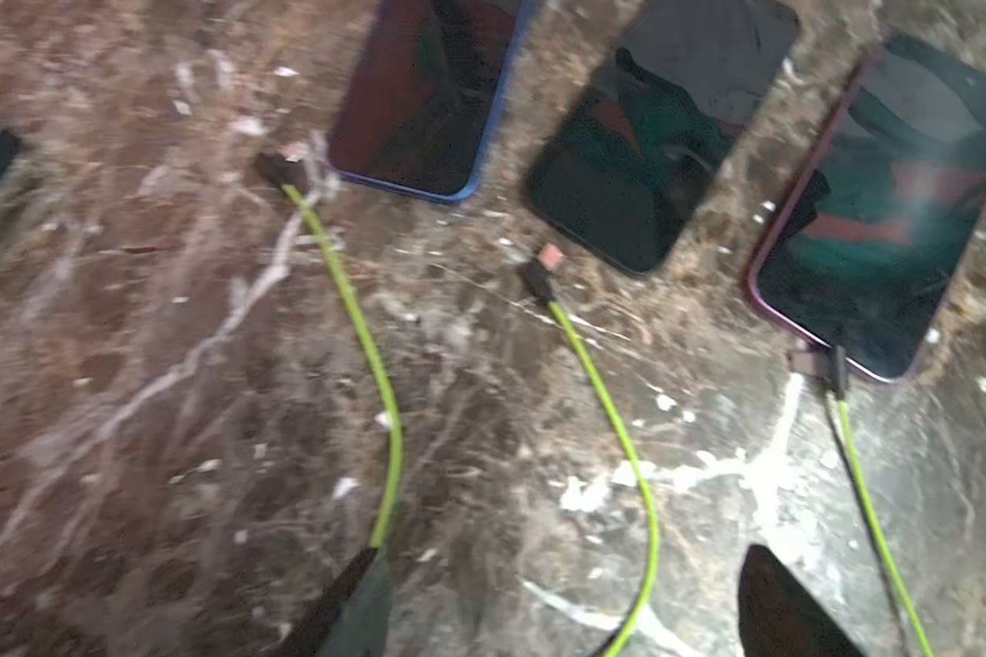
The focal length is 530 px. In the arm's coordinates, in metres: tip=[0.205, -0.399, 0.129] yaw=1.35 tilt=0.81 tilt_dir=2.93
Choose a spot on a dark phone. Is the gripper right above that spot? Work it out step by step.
Dark phone: at (618, 180)
Going straight down, the gripper lands at: (565, 520)
Gap right in the image ≈ 0.023 m
Gap up in the image ≈ 0.129 m
Image right, in the arm's axes = (cos(yaw), sin(yaw)) = (cos(1.35), sin(1.35)) = (0.219, 0.976)
Image up, in the arm's axes = (-sin(yaw), cos(yaw)) = (-0.976, 0.219)
Move = gap right · image right + gap up · image up = 0.023 · (0.219, 0.976) + 0.129 · (-0.976, 0.219) = (-0.121, 0.051) m
Goal = tip + move = (0.205, -0.399) + (-0.121, 0.051) = (0.084, -0.348) m
Length of the move = √((-0.121)² + 0.051²) = 0.131 m
Lined up (within 0.02 m)? 0.131 ≥ 0.02, so no
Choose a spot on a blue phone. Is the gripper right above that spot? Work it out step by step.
Blue phone: at (424, 95)
Going straight down, the gripper lands at: (565, 520)
Gap right in the image ≈ -0.065 m
Gap up in the image ≈ 0.170 m
Image right, in the arm's axes = (cos(yaw), sin(yaw)) = (cos(1.35), sin(1.35)) = (0.219, 0.976)
Image up, in the arm's axes = (-sin(yaw), cos(yaw)) = (-0.976, 0.219)
Move = gap right · image right + gap up · image up = -0.065 · (0.219, 0.976) + 0.170 · (-0.976, 0.219) = (-0.180, -0.026) m
Goal = tip + move = (0.205, -0.399) + (-0.180, -0.026) = (0.025, -0.425) m
Length of the move = √((-0.180)² + (-0.026)²) = 0.182 m
Lined up (within 0.02 m)? 0.182 ≥ 0.02, so no
